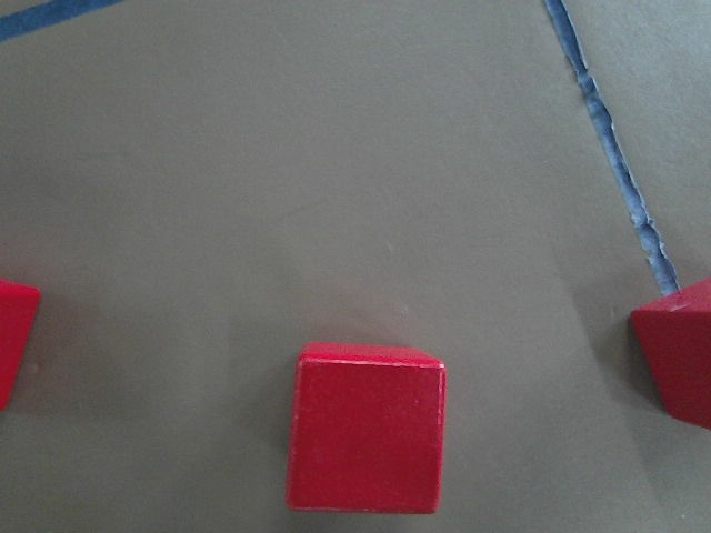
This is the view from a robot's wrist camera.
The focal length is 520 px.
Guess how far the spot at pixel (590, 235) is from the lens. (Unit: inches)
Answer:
9.0 inches
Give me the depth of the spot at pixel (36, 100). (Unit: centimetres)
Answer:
21.3 centimetres
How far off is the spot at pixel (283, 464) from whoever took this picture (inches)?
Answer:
8.3 inches
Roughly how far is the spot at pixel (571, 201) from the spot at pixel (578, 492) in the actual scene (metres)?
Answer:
0.126 metres
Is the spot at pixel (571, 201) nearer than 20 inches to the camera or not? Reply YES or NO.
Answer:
YES
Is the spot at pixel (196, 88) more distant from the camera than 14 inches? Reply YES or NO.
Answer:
NO
